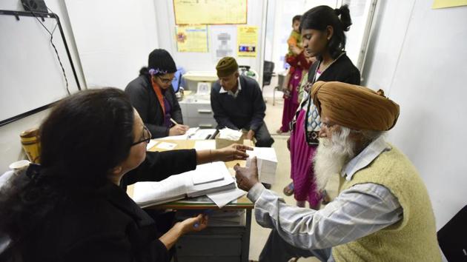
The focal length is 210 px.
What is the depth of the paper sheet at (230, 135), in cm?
138.6
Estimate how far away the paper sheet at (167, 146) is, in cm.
156.5
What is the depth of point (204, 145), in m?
1.562
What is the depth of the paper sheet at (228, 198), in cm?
106.2
